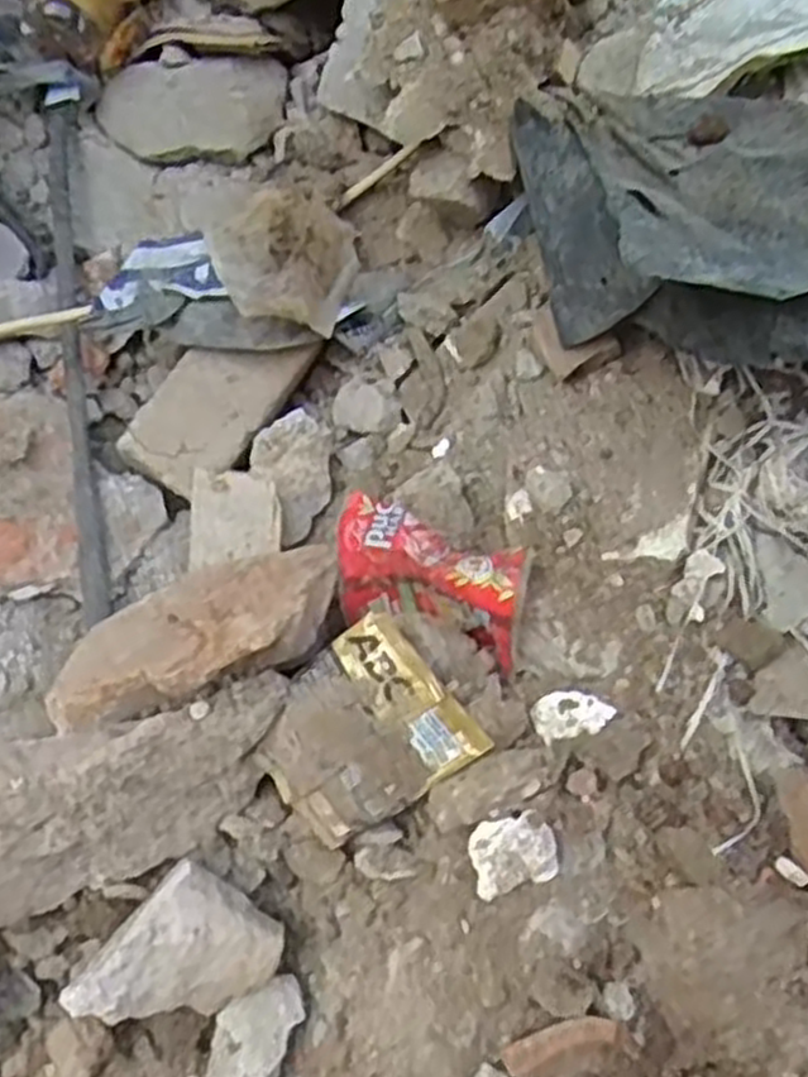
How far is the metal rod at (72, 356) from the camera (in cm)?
61.5
